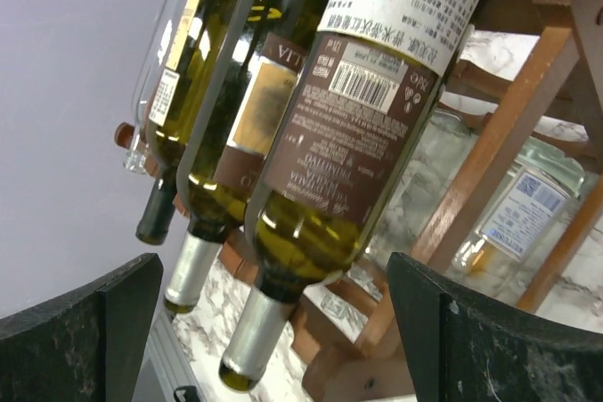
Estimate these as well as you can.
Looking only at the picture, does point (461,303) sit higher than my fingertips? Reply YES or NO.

NO

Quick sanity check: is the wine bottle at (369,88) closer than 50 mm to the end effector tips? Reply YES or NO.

NO

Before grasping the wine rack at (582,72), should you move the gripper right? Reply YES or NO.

YES

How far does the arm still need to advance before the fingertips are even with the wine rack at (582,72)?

4 in

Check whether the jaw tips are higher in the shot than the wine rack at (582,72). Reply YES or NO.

NO

